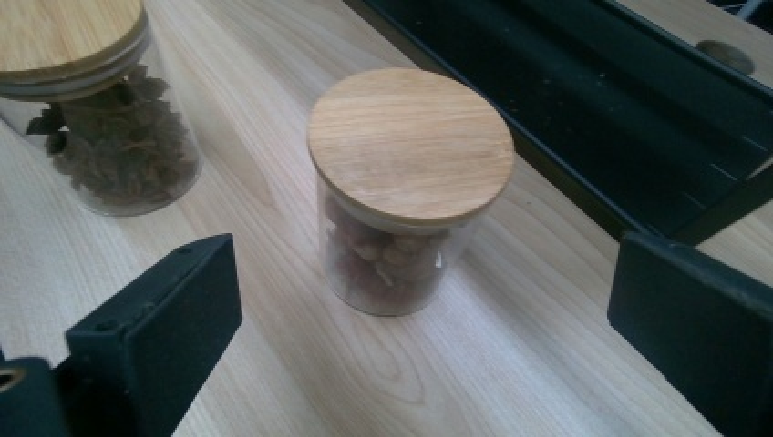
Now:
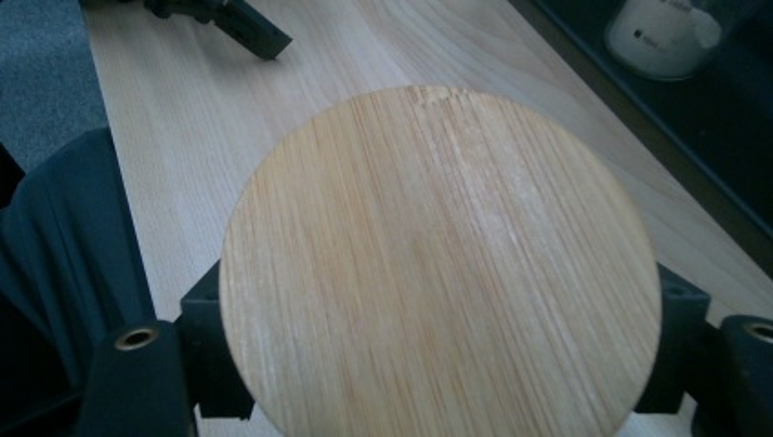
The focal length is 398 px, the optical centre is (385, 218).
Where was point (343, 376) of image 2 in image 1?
out of view
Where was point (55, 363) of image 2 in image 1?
out of view
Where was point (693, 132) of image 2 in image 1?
[413, 22]
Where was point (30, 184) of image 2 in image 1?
out of view
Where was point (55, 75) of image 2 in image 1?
out of view
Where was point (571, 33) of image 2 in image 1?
out of view
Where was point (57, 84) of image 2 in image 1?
out of view
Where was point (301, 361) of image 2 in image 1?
out of view
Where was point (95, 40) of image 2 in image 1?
out of view
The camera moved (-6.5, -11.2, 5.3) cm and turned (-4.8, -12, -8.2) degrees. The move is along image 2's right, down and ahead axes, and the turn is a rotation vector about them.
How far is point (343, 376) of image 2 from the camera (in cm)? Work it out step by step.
In image 1: out of view, so can't triangulate
Depth by eye ~ 4.9 cm
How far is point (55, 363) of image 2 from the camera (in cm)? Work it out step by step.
In image 1: out of view, so can't triangulate
Depth by eye ~ 19.2 cm
